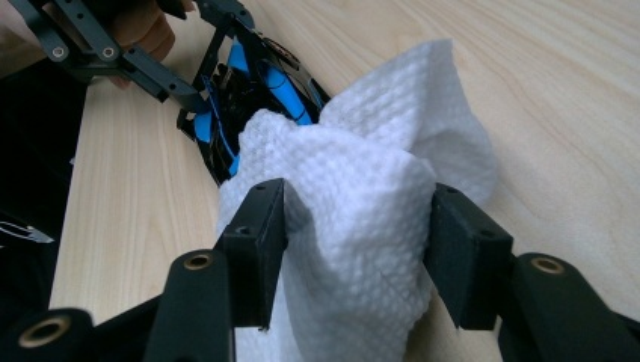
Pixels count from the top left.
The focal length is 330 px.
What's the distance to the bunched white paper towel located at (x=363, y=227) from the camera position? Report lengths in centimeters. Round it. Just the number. 8
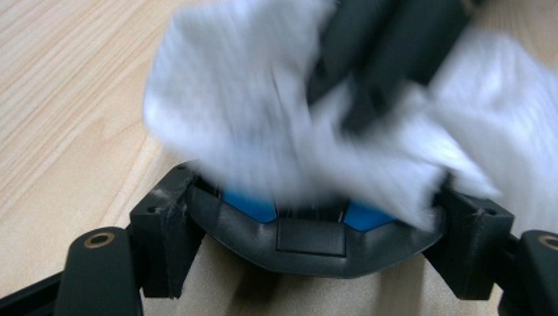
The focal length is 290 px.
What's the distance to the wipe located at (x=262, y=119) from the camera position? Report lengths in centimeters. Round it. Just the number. 7
